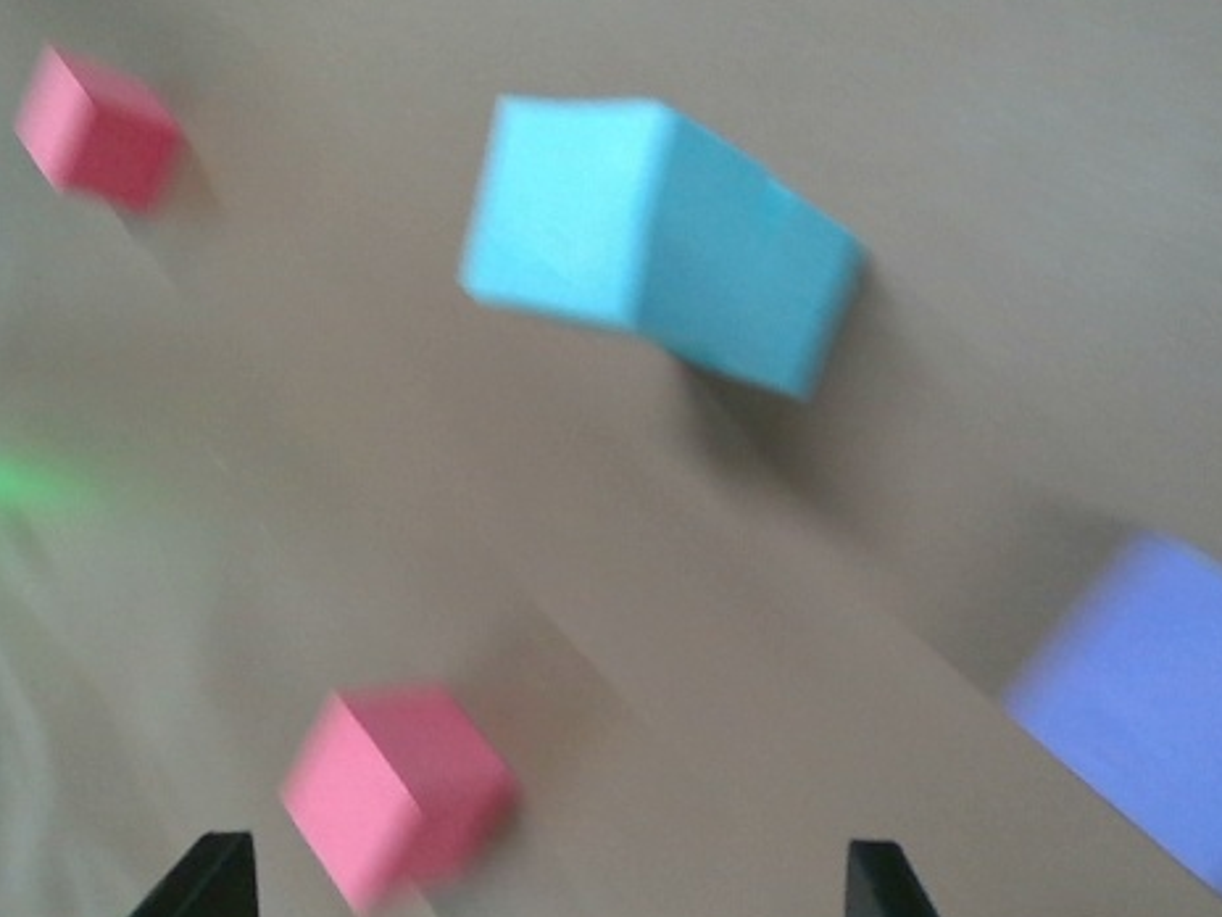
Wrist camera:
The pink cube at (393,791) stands 0.075 m high.
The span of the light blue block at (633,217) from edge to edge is 0.059 m.
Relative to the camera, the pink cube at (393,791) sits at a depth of 0.380 m.
